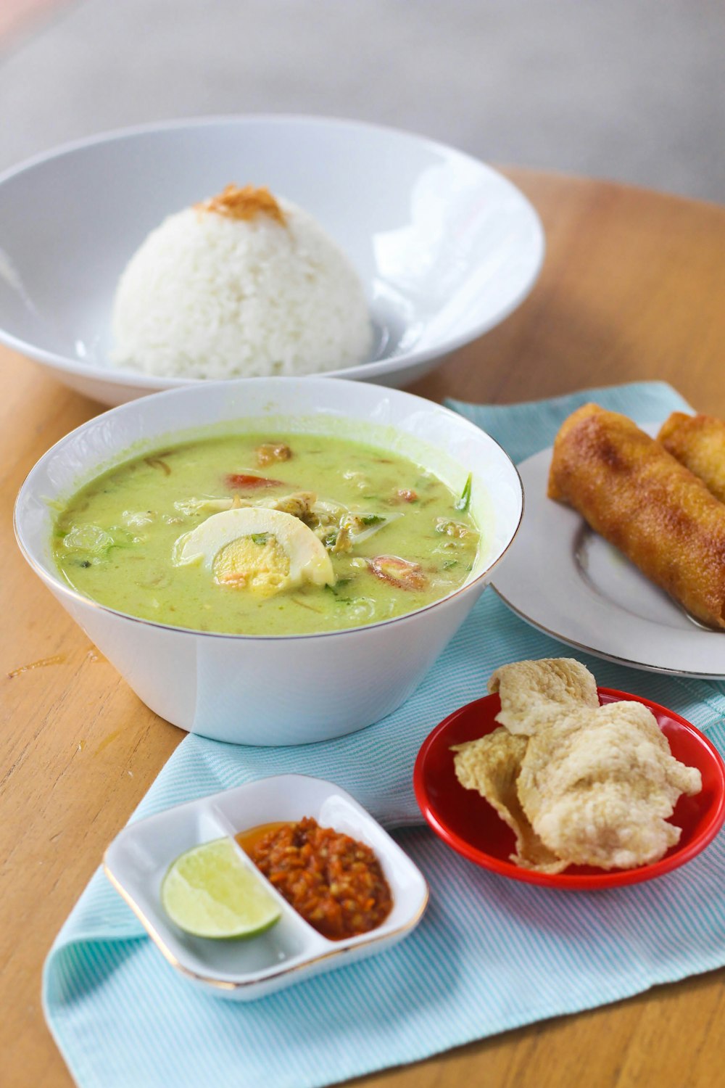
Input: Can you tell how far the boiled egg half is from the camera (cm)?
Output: ~55.6 centimeters
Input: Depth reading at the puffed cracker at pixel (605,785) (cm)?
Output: ~47.6 centimeters
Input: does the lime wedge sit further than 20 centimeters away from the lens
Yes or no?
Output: yes
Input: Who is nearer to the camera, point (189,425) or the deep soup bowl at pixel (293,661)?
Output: the deep soup bowl at pixel (293,661)
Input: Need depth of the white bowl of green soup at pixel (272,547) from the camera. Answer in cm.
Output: ~55.5 centimeters
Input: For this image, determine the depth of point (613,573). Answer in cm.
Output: ~63.9 centimeters
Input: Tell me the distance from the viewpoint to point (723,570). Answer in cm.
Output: ~59.8 centimeters
